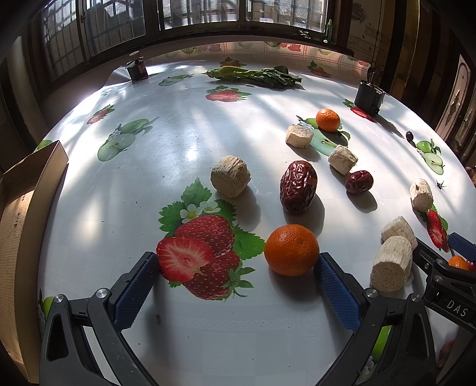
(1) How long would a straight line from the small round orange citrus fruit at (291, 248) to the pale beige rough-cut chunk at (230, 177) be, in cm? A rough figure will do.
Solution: 6
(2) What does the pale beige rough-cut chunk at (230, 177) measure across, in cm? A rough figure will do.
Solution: 3
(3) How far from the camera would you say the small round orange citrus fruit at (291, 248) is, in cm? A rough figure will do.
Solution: 9
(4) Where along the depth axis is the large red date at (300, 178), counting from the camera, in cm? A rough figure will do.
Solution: 12
